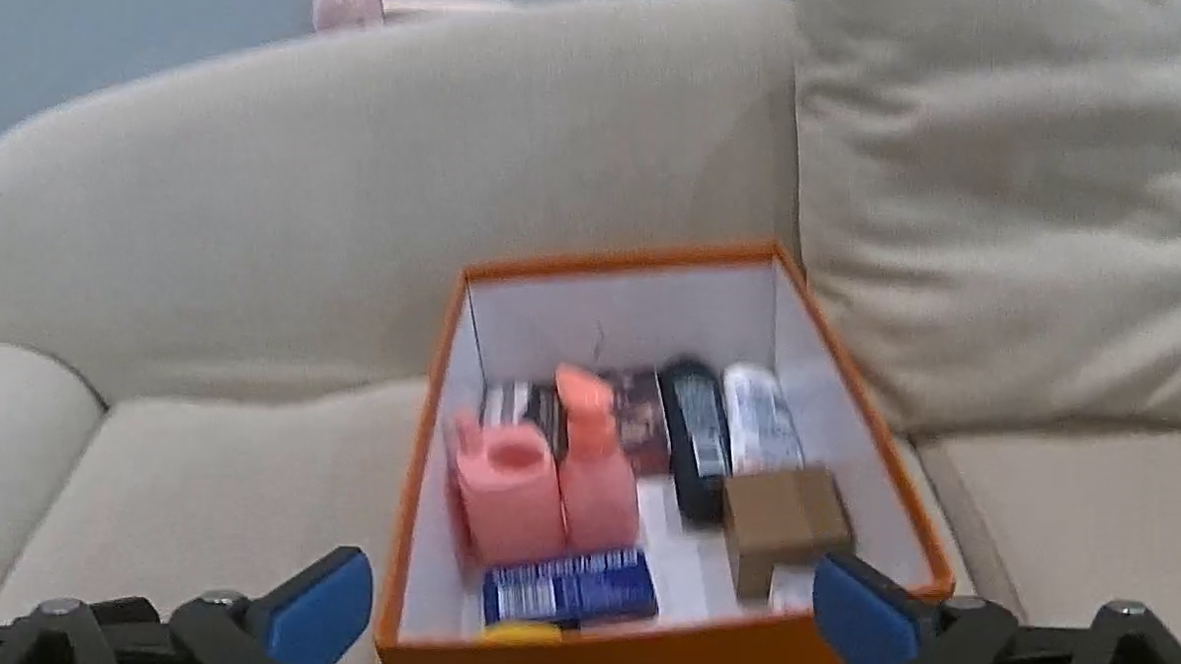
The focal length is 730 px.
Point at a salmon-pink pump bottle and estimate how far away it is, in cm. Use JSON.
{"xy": [594, 479], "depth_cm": 36.8}
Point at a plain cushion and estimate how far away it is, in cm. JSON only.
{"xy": [1033, 238], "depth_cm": 42.3}
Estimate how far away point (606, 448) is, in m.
0.363
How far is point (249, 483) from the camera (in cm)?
47.9
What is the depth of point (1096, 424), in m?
0.434
